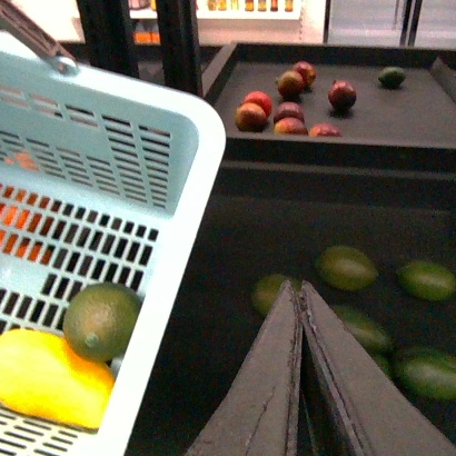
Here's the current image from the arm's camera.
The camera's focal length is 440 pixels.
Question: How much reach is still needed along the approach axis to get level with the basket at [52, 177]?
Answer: The forward distance from the fingertips along the gripper's pointing direction to the basket at [52, 177] is 34.8 centimetres.

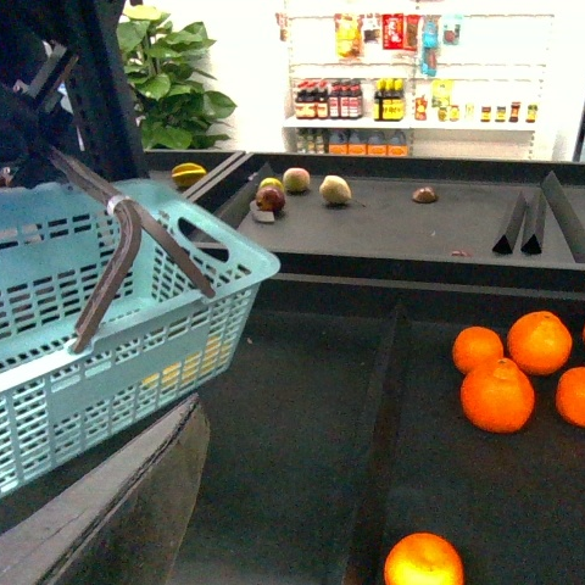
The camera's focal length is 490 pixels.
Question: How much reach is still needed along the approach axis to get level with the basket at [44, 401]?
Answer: The forward distance from the fingertips along the gripper's pointing direction to the basket at [44, 401] is 22.8 centimetres.

